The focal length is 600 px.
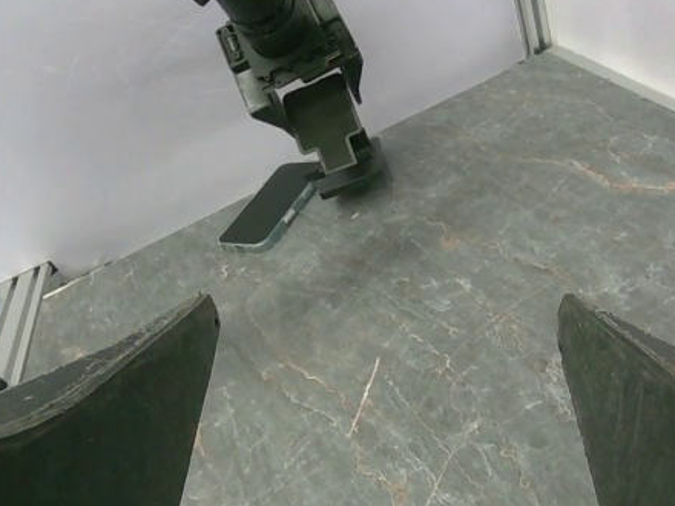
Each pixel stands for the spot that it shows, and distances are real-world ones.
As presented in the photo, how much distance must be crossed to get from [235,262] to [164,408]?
21.11 inches

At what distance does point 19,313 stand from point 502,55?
2.308ft

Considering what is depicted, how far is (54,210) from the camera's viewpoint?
0.787 m

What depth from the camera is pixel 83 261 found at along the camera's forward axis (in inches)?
32.79

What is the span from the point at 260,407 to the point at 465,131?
15.17 inches

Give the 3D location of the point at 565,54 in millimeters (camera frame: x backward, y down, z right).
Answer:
(-743, -258, 296)

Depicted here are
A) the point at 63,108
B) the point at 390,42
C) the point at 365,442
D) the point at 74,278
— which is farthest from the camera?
the point at 74,278

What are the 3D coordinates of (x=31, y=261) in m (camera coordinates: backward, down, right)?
(-0.815, 0.010, -0.394)

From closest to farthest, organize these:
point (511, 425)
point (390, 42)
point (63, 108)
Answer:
1. point (511, 425)
2. point (63, 108)
3. point (390, 42)

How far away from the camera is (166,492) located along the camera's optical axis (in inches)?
4.82

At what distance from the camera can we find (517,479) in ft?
1.172

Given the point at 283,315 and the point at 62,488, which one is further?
the point at 283,315

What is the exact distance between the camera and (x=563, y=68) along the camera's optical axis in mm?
701

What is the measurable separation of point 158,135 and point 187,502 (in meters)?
0.472

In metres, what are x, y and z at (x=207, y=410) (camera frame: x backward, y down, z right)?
(-0.504, 0.127, -0.104)

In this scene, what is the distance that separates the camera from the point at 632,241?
0.457 m

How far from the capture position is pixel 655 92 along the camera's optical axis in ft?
1.957

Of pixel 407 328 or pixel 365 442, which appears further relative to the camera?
pixel 407 328

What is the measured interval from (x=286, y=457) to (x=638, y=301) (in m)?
0.276

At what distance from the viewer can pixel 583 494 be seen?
33.5 centimetres

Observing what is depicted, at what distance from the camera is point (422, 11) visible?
0.762 meters

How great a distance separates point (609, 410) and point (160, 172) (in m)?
0.747

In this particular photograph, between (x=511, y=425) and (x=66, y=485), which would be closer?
(x=66, y=485)
